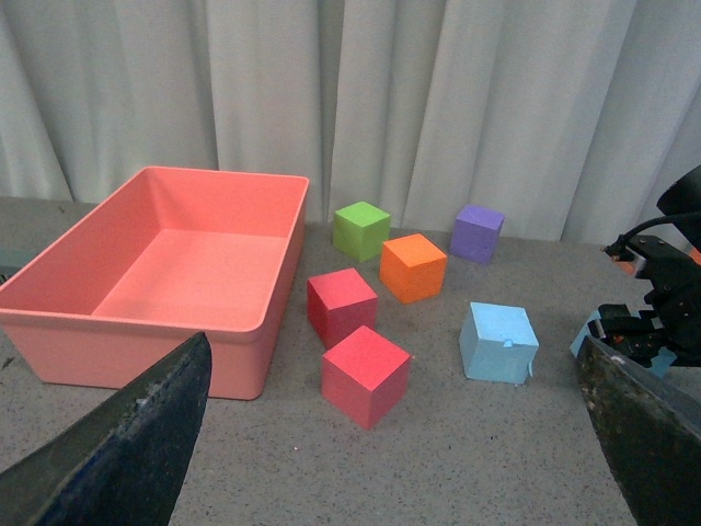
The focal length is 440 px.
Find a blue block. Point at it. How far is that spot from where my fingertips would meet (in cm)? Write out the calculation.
Where the fingertips would meet: pixel (394, 348), depth ≈ 10.2 cm
Blue block: pixel (497, 336), depth ≈ 43.3 cm
Forward = object depth - fingertip depth = 43.3 - 10.2 = 33.1 cm
Right of the fingertips ≈ 13.7 cm
Down from the fingertips ≈ 4.9 cm
Total distance = √(forward² + right² + down²) = √(33.1² + 13.7² + 4.9²) = 36.2 cm
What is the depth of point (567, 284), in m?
0.624
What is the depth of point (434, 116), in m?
0.626
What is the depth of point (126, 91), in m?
0.663
